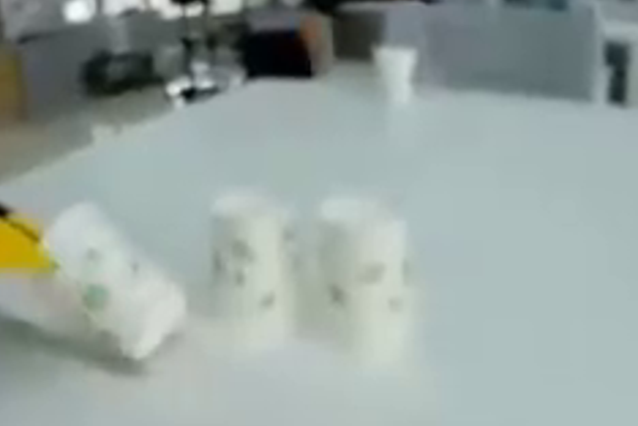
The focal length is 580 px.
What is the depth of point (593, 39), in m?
0.908
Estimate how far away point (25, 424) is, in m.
0.313
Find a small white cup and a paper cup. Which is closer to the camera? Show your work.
Small white cup: at (396, 64), depth ~ 93.7 cm
Paper cup: at (129, 301), depth ~ 33.2 cm
Comparison: 33.2 < 93.7
Closer to the camera: paper cup
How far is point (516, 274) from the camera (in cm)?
41.3
